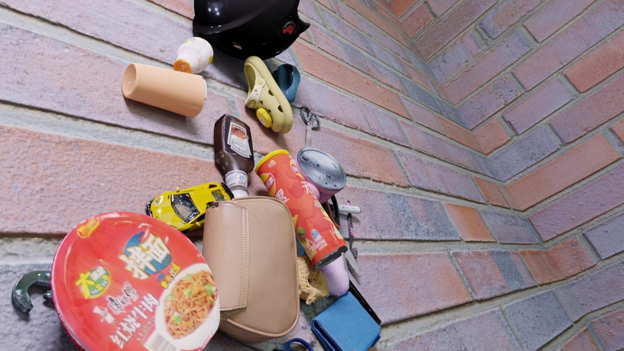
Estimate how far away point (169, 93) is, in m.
0.727
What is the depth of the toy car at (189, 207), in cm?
68.2
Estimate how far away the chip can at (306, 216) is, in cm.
79.6
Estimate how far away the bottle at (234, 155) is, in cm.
81.6
